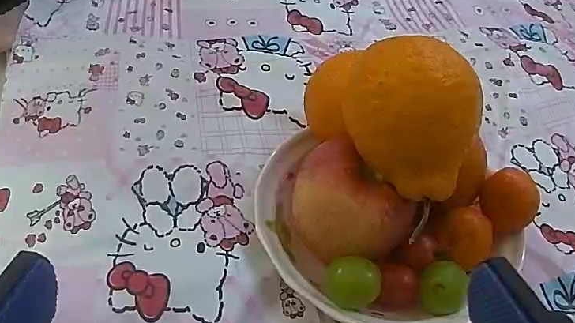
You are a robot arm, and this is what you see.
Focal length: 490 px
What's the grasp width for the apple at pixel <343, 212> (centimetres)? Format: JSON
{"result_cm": 7.7}
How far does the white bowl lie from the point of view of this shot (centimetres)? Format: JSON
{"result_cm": 30.1}
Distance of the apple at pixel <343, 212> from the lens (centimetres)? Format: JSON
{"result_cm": 27.7}
